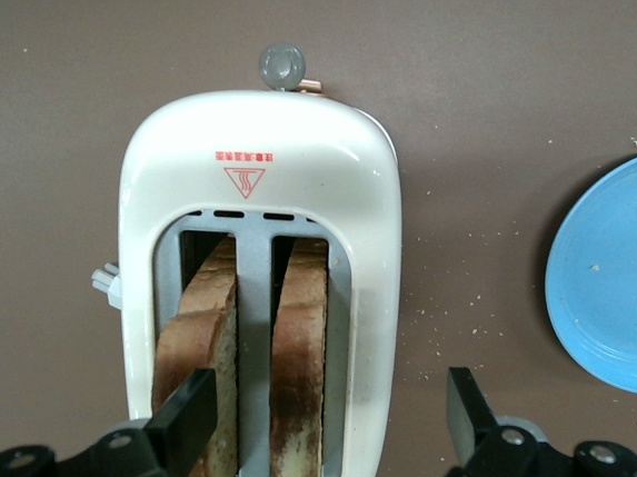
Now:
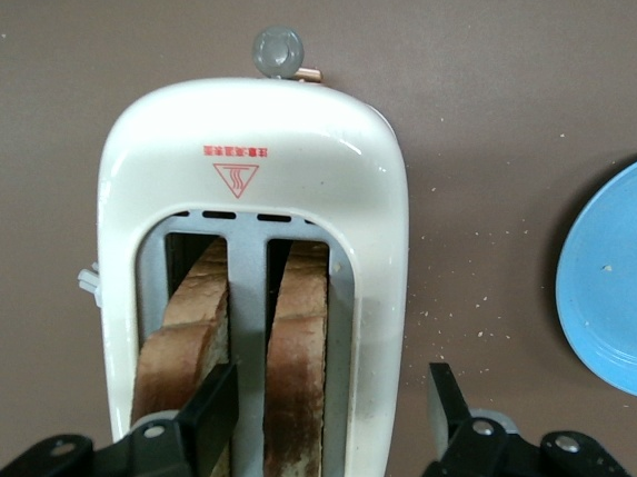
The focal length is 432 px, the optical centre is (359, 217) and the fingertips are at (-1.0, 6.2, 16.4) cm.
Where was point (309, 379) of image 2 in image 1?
[310, 358]
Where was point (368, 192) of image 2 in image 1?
[364, 194]
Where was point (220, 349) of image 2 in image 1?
[229, 337]
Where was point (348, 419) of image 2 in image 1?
[346, 402]
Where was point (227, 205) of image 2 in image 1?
[236, 205]
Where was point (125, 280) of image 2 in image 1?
[143, 274]
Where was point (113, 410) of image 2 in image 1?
[132, 395]
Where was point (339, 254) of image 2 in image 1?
[338, 249]
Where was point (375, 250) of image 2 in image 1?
[370, 246]
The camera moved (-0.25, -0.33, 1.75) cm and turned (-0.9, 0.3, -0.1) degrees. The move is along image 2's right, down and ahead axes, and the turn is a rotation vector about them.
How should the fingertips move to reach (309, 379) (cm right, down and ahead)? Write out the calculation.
Same point in image 1: (310, 358)
Lens distortion: small
Corrected for the turn = (310, 358) rotated by (0.9, -0.3, 0.1) degrees = (308, 351)
Disparity in y = 351 - 379 = -28 px
Pixels from centre = 351 - 217 = 134 px
Depth = (focal length * move down - pixels from centre * move ahead) / disparity = (432 * (-0.33) - 134 * 1.75) / (-28) = (-142.56 - 234.5) / (-28) = -377.06 / (-28) = 13.5 cm
Right of the camera = (x - centre x) * depth / focal length = (309 - 359) * 13.5 / 432 = -1.6 cm
Down from the camera = (y - centre y) * depth / focal length = (379 - 217) * 13.5 / 432 = 5.1 cm
Offset = (right, down, depth) - fingertips = (-1.6, 5.1, 13.5) - (-1.0, 6.2, 16.4) = (-0.6, -1.1, -2.9) cm
Between the fingers? maybe
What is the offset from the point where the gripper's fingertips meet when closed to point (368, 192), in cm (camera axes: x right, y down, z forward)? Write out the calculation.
Same point in image 1: (364, 194)
Lens distortion: small
Corrected for the turn = (364, 194) rotated by (0.9, -0.3, 0.1) degrees = (362, 187)
Disparity in x = 362 - 368 = -6 px, too small to triangulate
Depth: about 16.2 cm
Right of the camera = (x - centre x) * depth / focal length = (368 - 359) * 16.2 / 432 = 0.3 cm
Down from the camera = (y - centre y) * depth / focal length = (192 - 217) * 16.2 / 432 = -0.9 cm
Offset = (right, down, depth) - fingertips = (0.3, -0.9, 16.2) - (-1.0, 6.2, 16.4) = (1.3, -7.1, -0.2) cm
Between the fingers? no
